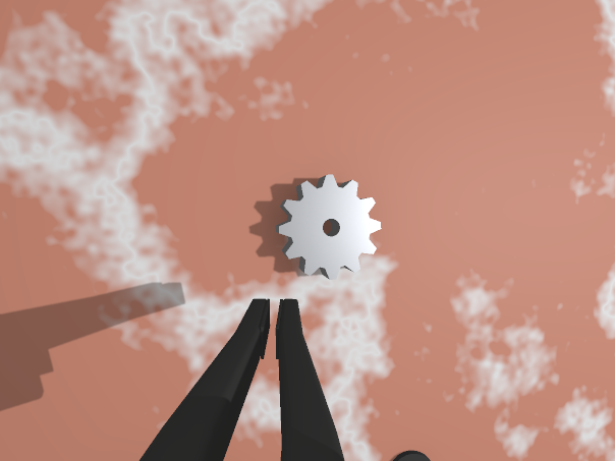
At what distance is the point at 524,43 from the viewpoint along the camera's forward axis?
0.667 ft

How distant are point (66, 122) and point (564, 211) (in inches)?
10.47

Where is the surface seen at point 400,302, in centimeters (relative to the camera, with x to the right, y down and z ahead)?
(5.0, 3.9, 19.6)

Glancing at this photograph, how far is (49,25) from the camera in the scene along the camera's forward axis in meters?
0.160

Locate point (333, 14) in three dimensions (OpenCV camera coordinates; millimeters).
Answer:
(13, -108, 183)

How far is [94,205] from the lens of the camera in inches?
6.52

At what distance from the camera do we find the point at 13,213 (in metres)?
0.160

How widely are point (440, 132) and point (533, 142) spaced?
0.058m

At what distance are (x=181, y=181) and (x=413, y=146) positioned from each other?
12.0 cm

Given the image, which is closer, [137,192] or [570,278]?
[137,192]

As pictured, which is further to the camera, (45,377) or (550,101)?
(550,101)

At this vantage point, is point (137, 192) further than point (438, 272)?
No

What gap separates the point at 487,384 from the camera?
20.8cm

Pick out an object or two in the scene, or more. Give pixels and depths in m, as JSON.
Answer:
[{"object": "gear", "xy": [342, 231], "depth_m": 0.172}]

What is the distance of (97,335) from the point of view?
0.168 m

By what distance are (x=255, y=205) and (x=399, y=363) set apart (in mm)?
116

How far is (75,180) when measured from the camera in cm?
16.4

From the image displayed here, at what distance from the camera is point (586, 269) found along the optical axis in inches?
8.55
